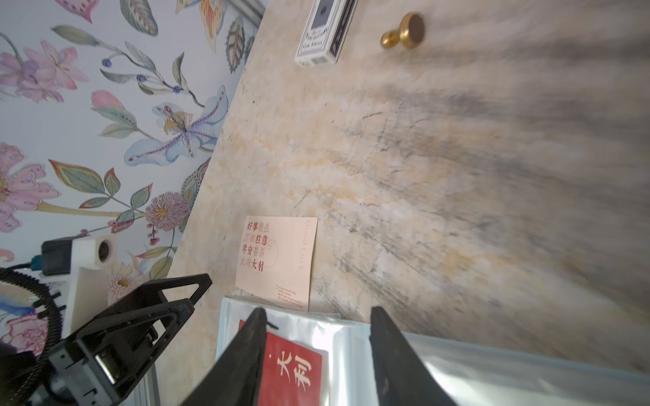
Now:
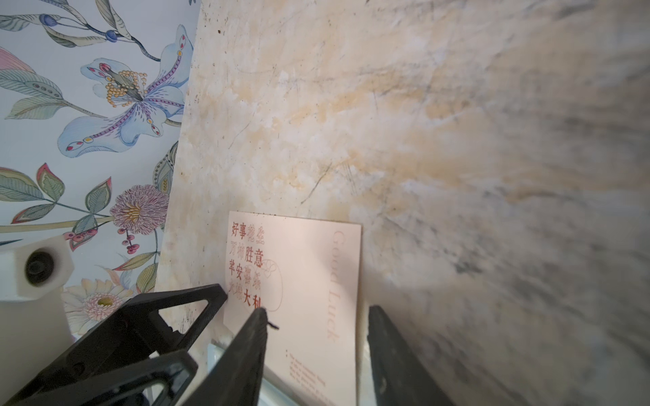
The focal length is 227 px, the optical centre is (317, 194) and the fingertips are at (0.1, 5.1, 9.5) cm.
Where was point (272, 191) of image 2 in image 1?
[278, 201]
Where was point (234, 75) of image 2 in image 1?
[261, 132]
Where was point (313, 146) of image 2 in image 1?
[303, 180]
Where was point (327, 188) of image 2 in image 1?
[307, 200]
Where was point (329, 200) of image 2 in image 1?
[307, 206]
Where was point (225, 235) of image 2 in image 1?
[242, 229]
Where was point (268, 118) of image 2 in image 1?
[281, 161]
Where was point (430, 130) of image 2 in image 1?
[347, 180]
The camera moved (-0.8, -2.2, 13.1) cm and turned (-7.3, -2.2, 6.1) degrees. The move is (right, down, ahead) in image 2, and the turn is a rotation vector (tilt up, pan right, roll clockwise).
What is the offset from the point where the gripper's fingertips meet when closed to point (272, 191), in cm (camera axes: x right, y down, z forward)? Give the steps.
Same point in image 1: (278, 201)
Lens distortion: small, but non-square pixels can throw off triangulation
Estimated depth ~ 15.9 cm
Right of the camera = (x - centre x) * depth / focal length = (272 - 317) * 15.9 / 227 = -3.2 cm
Down from the camera = (y - centre y) * depth / focal length = (191 - 194) * 15.9 / 227 = -0.2 cm
From the fingertips = (right, down, depth) - fingertips = (-3.2, -0.2, 15.9) - (0.1, 5.1, 9.5) = (-3.3, -5.3, 6.4) cm
Would closing now pinch that exact spot? no
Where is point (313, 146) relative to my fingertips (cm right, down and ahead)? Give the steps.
Same point in image 1: (303, 180)
Lens distortion: small
Without the rotation = (303, 180) rotated by (7.3, 2.2, -6.1) degrees = (309, 152)
Disparity in y = 152 - 146 = 6 px, too small to triangulate
Estimated depth ~ 13.2 cm
Right of the camera ~ -0.2 cm
Down from the camera ~ -2.6 cm
From the fingertips = (right, down, depth) - fingertips = (-0.2, -2.6, 13.2) - (0.1, 5.1, 9.5) = (-0.3, -7.7, 3.7) cm
Would closing now pinch that exact spot? no
